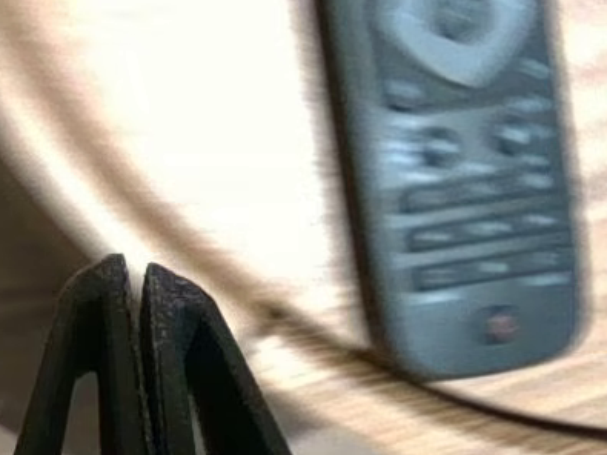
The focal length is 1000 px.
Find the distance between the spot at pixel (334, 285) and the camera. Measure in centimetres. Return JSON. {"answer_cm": 25.5}
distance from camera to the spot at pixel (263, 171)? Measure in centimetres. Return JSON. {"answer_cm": 25.5}
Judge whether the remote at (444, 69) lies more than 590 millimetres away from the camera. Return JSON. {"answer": false}
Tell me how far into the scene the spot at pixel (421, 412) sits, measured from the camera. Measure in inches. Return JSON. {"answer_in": 10.0}
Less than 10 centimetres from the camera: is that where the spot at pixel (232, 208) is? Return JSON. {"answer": false}
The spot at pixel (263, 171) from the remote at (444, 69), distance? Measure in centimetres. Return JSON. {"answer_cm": 4.8}
